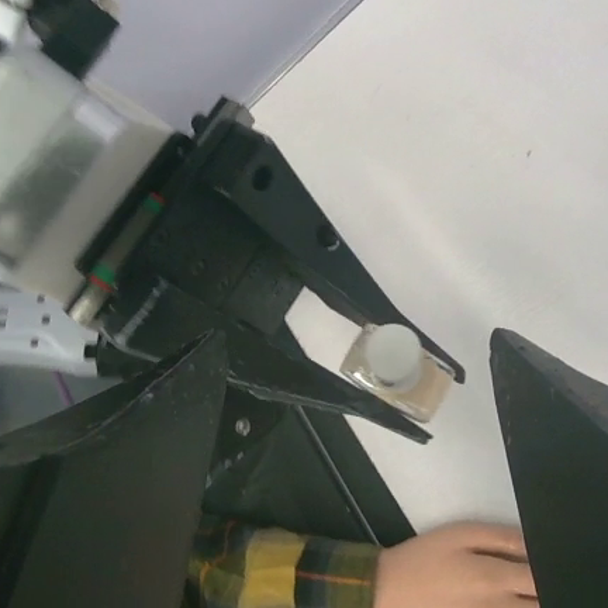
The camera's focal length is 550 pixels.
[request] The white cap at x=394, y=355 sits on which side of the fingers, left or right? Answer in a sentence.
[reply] The white cap at x=394, y=355 lies to the gripper's right.
